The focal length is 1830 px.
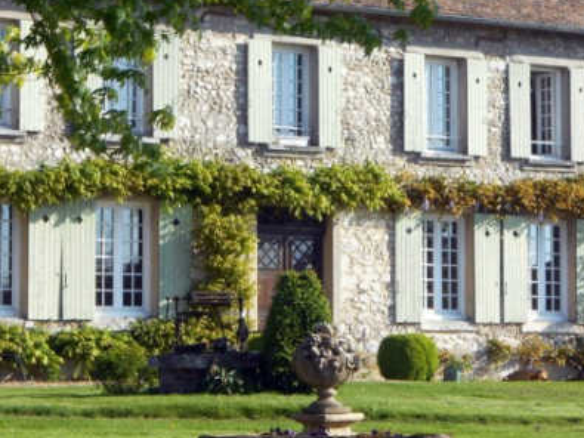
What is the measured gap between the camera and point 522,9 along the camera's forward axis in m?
28.7

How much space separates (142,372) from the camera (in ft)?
68.5

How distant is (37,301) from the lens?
2506 centimetres

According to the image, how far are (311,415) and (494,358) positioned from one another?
594 inches

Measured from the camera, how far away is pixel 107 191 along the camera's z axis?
25609 millimetres

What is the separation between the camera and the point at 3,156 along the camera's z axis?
25.0 metres

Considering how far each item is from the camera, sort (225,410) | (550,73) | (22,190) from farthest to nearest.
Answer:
(550,73) → (22,190) → (225,410)

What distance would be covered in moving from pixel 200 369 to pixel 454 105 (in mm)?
9832

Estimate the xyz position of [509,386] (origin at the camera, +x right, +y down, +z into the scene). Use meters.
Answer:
(2.73, 2.11, 22.92)

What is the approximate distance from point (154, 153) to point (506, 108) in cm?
1713

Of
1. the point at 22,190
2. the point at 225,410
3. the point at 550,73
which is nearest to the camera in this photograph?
the point at 225,410

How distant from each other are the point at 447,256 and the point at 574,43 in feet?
13.3

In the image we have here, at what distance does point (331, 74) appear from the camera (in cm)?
2713

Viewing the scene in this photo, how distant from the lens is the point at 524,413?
18.6m

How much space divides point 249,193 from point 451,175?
3.52 metres

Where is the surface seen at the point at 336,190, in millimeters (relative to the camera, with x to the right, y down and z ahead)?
(651, -423, 26837)

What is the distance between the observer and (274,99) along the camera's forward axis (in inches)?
1066

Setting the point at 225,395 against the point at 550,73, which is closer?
the point at 225,395

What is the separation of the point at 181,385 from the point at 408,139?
8755 mm

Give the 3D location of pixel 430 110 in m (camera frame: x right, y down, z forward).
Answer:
(2.15, -1.68, 28.28)

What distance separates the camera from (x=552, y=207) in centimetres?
2869

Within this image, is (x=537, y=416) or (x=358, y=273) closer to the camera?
(x=537, y=416)
